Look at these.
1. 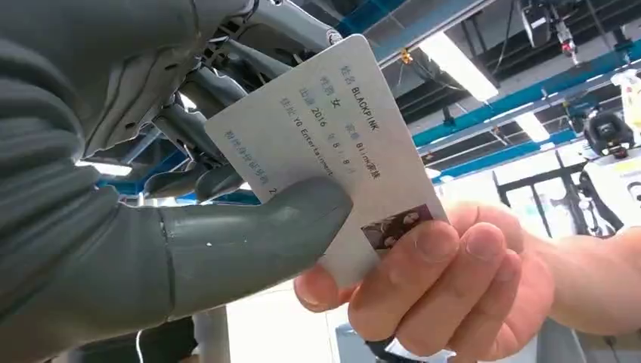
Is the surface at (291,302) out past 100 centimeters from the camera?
no
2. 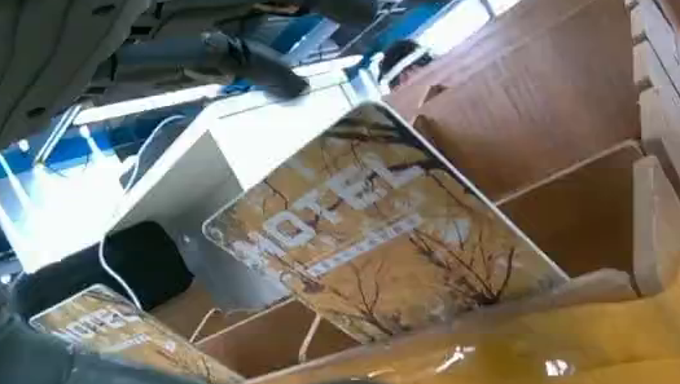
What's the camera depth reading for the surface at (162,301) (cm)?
75.8 centimeters
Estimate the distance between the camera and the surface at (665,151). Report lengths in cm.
10.1 centimeters
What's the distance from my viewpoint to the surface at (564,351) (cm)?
9.0 centimeters
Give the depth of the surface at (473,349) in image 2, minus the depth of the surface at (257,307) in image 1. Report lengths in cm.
-37.8 centimeters
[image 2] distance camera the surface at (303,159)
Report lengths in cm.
8.9 centimeters
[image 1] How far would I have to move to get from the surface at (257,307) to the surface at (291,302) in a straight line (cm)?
6.7 centimeters
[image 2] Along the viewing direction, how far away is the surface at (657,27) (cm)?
14.9 centimeters
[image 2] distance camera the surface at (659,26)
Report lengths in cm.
15.2 centimeters
